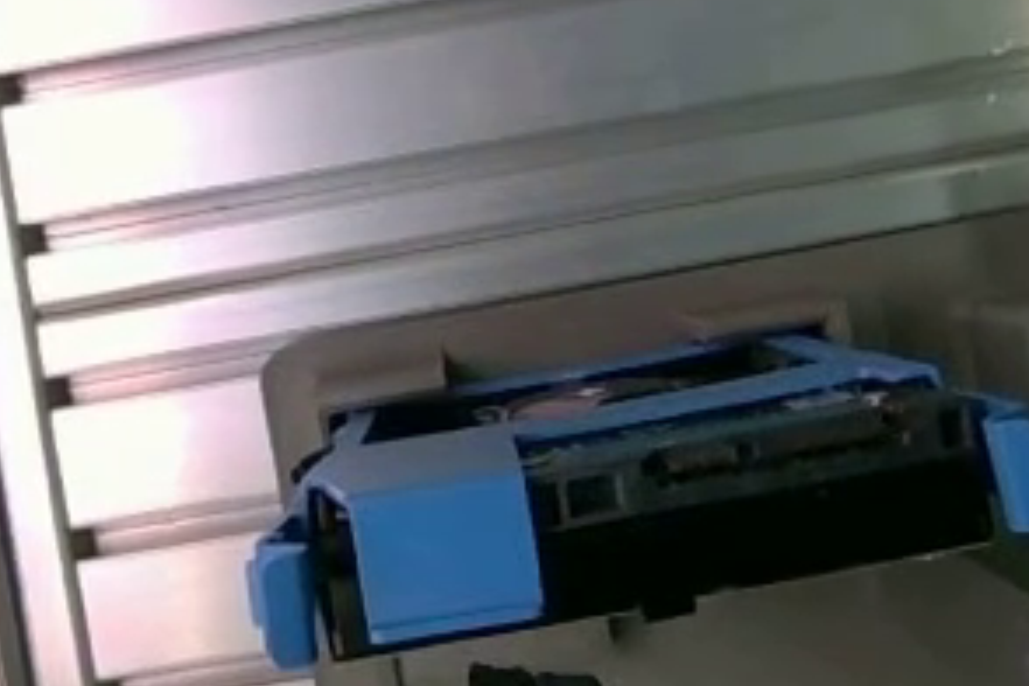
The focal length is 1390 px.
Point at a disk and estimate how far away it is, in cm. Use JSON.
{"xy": [652, 505], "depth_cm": 20.4}
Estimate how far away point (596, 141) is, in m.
0.360
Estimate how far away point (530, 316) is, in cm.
35.4
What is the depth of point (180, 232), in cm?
36.0
